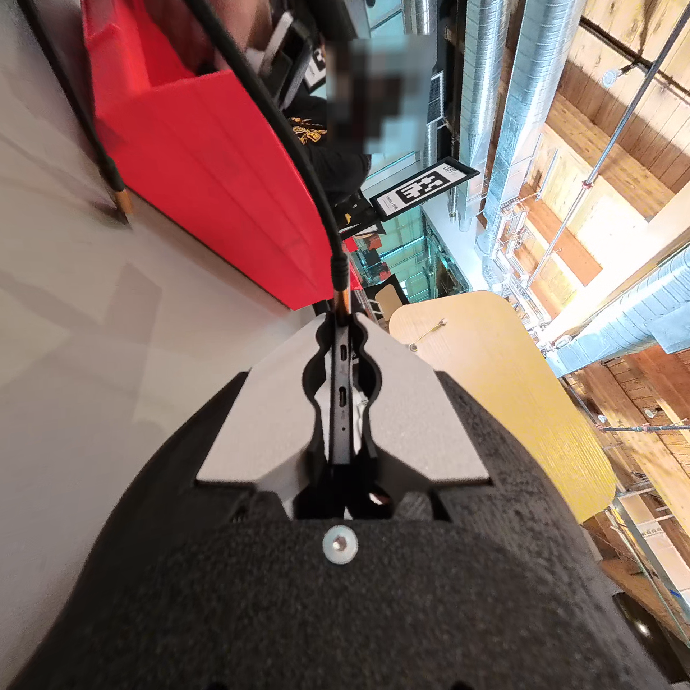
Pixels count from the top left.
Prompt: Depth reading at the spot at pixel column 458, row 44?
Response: approx. 3.81 m

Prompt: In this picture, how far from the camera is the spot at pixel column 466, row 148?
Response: approx. 4.06 m

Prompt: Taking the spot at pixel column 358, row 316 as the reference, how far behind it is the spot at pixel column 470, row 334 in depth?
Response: approx. 0.32 m

